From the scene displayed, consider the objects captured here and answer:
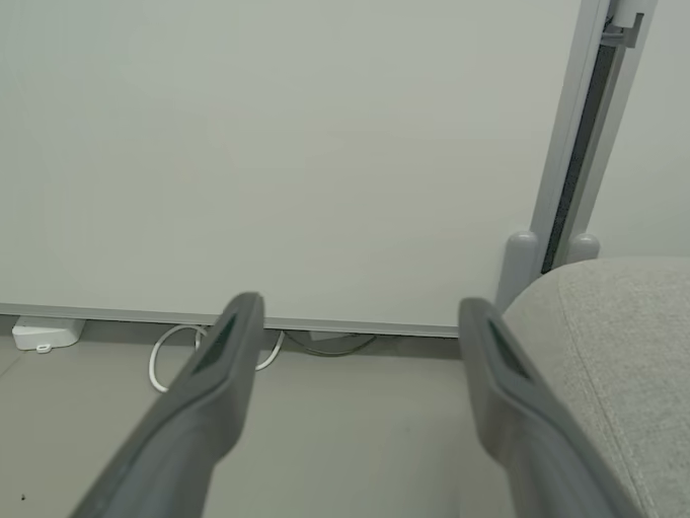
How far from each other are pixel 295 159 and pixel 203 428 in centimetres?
56.3

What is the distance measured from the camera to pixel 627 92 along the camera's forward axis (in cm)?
55.1

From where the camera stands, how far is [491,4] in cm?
52.1

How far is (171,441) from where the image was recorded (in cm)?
7.1

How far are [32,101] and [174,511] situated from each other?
68.2cm

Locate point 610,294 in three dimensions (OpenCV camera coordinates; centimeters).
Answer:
(18.1, 2.4, 33.0)

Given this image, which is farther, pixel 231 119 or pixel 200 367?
pixel 231 119

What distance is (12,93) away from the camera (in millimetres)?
605

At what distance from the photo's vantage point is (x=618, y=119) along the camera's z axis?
0.566 meters

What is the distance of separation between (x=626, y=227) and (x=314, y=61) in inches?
17.46

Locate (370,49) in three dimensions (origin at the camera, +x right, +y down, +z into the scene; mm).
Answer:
(27, -229, 552)

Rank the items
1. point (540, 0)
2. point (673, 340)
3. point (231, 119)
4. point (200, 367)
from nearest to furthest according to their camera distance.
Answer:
1. point (200, 367)
2. point (673, 340)
3. point (540, 0)
4. point (231, 119)

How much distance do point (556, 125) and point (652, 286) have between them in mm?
305

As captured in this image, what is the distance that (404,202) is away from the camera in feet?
2.090

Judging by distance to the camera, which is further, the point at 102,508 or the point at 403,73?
the point at 403,73

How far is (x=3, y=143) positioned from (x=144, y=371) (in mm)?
358

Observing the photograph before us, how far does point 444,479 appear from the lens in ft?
1.945

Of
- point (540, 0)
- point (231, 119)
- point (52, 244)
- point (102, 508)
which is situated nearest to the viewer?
point (102, 508)

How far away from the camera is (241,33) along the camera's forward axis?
555 millimetres

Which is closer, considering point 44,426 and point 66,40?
point 66,40

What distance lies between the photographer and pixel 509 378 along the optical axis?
0.080 meters

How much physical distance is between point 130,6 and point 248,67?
0.449 ft

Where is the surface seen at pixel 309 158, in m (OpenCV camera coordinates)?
(-0.044, -0.122, 0.618)
